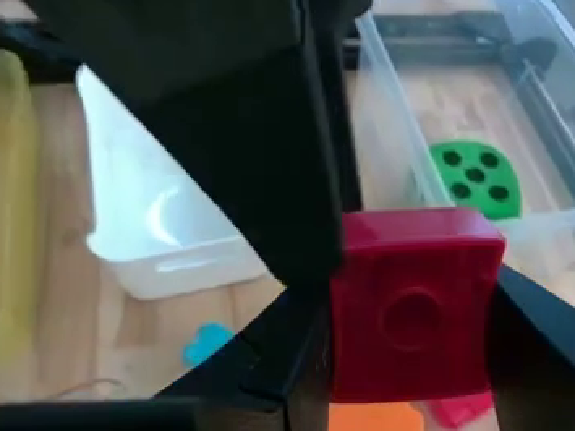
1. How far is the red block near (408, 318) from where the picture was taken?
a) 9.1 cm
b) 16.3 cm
a) 9.1 cm
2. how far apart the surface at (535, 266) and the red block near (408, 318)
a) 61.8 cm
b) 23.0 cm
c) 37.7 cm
c) 37.7 cm
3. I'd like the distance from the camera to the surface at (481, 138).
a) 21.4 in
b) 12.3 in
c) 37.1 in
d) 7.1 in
a) 21.4 in
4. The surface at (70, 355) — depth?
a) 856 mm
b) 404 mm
b) 404 mm
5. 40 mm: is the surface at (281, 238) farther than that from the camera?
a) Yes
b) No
a) Yes
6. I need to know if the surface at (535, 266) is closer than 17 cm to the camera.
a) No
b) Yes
a) No
